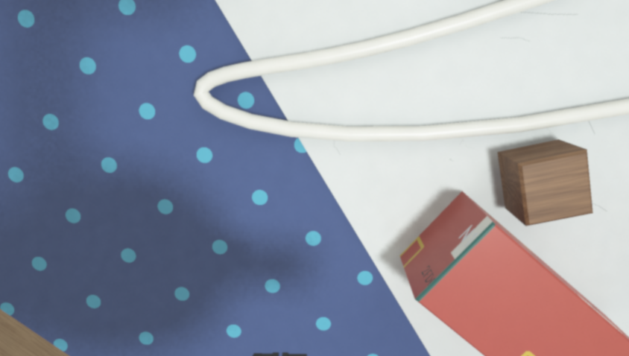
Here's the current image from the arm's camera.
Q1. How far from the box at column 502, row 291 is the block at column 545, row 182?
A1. Around 4.9 centimetres.

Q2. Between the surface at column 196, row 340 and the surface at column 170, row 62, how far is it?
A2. Around 14.5 centimetres.

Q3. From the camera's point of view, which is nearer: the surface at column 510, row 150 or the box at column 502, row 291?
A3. The box at column 502, row 291.

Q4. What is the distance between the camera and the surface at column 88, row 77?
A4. Around 22.8 centimetres.

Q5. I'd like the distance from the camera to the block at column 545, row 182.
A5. Around 20.3 centimetres.

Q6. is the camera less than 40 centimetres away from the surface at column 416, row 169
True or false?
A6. True.

